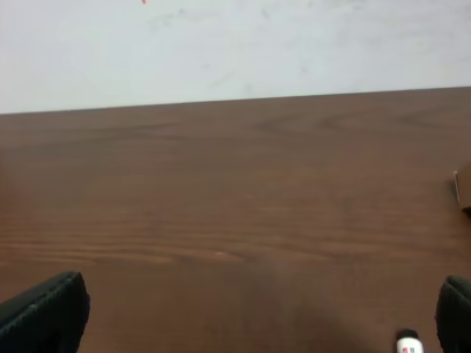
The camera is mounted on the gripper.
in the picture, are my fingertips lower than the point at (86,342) No.
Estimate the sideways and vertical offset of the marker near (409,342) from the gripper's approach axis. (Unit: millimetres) The alignment correction needed for the marker near (409,342) in the tool frame is 97 millimetres right and 136 millimetres down.
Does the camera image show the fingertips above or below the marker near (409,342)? The fingertips appear above the marker near (409,342) in the camera image.
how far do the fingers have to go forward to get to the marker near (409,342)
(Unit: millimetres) For the fingertips to be even with the marker near (409,342), the arm must advance 93 millimetres.
